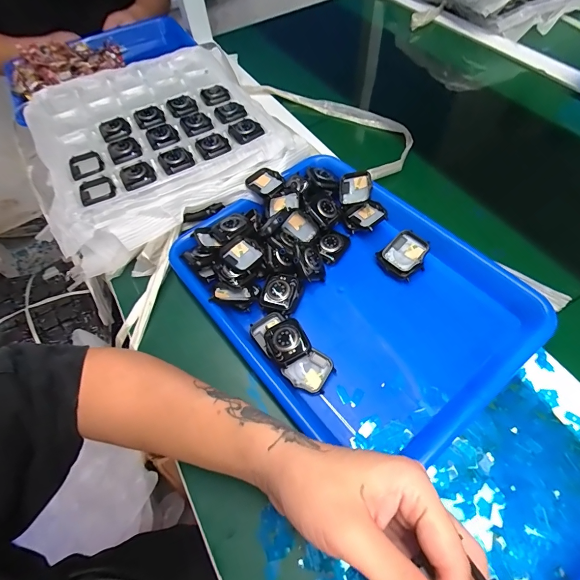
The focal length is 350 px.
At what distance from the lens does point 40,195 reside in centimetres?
62.0

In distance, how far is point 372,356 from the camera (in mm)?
342

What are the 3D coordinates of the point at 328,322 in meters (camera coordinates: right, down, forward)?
(0.040, 0.034, 0.363)

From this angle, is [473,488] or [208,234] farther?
[208,234]

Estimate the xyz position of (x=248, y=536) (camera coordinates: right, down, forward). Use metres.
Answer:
(-0.033, 0.194, 0.274)

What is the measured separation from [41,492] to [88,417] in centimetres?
10.5

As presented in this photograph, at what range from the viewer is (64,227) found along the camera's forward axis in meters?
0.393

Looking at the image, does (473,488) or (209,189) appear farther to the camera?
(209,189)

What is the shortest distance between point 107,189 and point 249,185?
0.555 ft

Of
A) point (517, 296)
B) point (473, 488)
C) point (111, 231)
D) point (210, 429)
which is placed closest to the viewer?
point (210, 429)

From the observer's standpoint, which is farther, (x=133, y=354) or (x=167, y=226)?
(x=167, y=226)

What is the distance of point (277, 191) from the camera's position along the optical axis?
0.416m

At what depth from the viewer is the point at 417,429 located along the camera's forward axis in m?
0.298

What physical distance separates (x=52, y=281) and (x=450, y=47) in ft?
3.917

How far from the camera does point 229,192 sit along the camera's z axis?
0.435 meters

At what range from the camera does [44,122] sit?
51.0 cm

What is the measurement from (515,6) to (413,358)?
2.285ft

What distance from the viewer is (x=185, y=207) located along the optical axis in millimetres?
424

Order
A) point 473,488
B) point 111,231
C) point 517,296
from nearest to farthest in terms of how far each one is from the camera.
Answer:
point 473,488
point 517,296
point 111,231

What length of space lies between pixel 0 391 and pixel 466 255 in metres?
0.427

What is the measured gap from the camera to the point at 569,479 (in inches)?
10.84

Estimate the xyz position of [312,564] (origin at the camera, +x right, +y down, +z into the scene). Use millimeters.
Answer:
(17, 207, 263)

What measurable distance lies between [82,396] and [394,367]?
27.3cm
